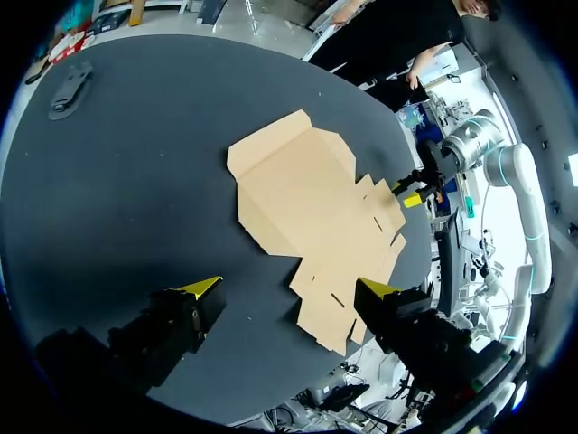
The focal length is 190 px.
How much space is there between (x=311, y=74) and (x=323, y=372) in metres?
0.629

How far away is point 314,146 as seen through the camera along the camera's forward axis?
31.8 centimetres

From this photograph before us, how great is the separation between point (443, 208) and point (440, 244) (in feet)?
10.420

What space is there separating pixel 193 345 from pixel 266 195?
203 millimetres

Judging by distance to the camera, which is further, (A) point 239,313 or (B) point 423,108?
(B) point 423,108

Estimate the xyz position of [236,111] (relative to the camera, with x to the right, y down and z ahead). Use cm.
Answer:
(-8.1, -14.9, 24.7)

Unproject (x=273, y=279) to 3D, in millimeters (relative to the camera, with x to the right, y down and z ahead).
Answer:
(-22, 86, 233)

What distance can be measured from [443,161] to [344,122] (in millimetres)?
249

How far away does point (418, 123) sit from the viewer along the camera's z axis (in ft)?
9.124

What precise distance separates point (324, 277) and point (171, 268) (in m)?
0.215

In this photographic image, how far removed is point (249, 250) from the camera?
0.737 feet

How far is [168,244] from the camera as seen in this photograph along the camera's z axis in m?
0.173

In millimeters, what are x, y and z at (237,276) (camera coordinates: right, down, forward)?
(-63, 75, 209)

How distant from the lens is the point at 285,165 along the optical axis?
0.274 meters

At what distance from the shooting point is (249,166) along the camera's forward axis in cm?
24.0

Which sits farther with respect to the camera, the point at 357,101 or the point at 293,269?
the point at 357,101

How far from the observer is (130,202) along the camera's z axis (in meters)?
0.154

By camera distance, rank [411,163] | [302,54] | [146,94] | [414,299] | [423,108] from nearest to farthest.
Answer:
[414,299]
[146,94]
[411,163]
[302,54]
[423,108]

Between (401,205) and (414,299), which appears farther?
(401,205)

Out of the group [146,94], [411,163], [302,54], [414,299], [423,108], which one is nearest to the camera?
[414,299]

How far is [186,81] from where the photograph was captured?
207mm

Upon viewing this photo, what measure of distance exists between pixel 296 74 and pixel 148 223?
0.401 metres

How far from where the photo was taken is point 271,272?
23.4 centimetres
